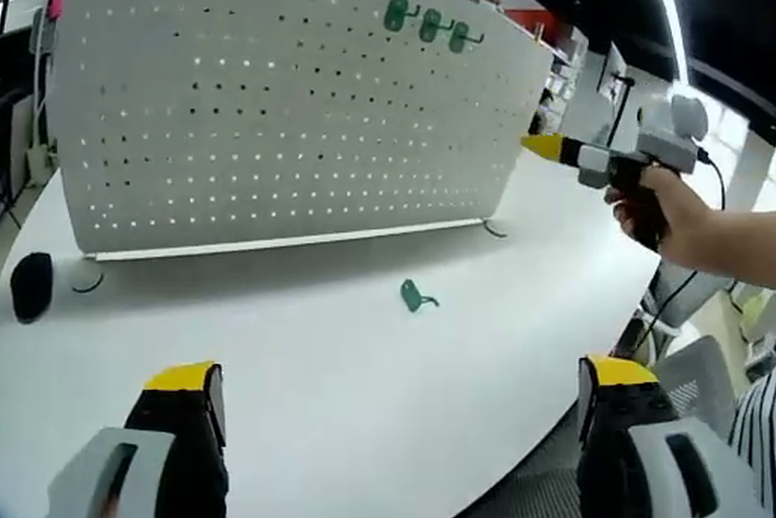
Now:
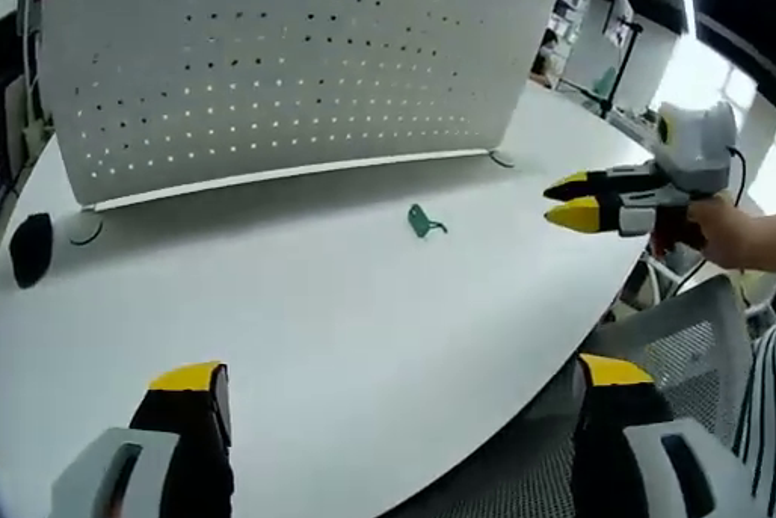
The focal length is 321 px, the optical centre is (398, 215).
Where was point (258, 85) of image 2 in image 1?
[259, 158]
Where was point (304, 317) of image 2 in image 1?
[297, 387]
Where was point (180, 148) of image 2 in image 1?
[182, 212]
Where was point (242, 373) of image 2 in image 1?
[237, 435]
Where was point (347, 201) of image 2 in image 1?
[342, 274]
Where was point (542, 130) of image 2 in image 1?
[537, 195]
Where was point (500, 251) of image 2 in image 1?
[491, 323]
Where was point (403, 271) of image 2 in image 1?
[395, 344]
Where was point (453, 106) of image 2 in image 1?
[448, 179]
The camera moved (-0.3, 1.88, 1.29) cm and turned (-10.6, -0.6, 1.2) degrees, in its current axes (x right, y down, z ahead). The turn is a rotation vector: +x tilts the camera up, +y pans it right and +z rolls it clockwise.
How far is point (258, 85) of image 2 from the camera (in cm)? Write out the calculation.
Same point in image 1: (259, 158)
Lens distortion: too large to triangulate
Estimated depth: about 30.3 cm
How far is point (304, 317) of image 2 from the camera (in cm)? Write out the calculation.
Same point in image 1: (297, 387)
Lens distortion: too large to triangulate
Estimated depth: about 25.5 cm
